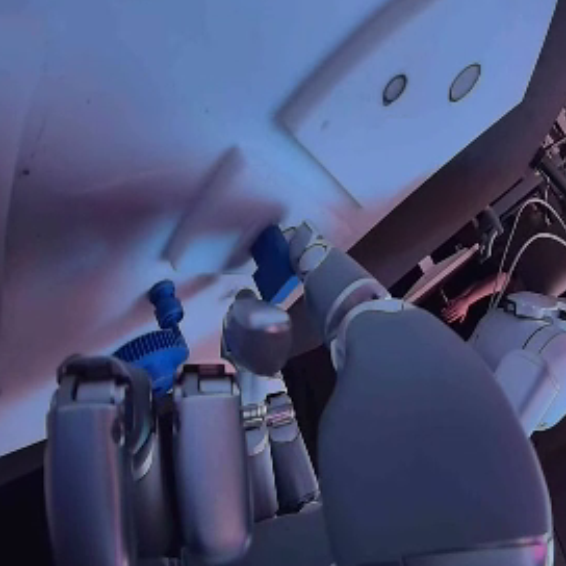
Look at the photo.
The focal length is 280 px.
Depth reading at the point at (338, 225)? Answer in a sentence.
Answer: The point at (338, 225) appears at a camera distance of 18.6 cm.
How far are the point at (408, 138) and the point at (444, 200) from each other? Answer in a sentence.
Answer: The distance from the point at (408, 138) to the point at (444, 200) is 20.5 cm.
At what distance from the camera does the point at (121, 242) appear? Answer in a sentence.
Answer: Looking through the camera, the point at (121, 242) is about 9.8 cm away.
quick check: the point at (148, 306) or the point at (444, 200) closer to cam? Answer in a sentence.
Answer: Measured from the camera, the closer of the point at (148, 306) and the point at (444, 200) is the point at (148, 306).
